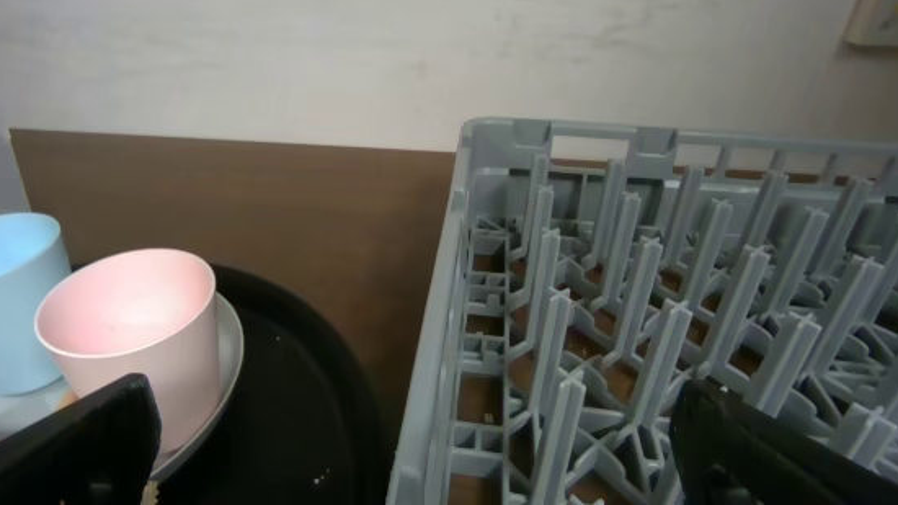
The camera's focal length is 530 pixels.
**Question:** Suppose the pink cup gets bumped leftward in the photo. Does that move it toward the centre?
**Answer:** no

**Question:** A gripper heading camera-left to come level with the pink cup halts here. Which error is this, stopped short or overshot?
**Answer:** stopped short

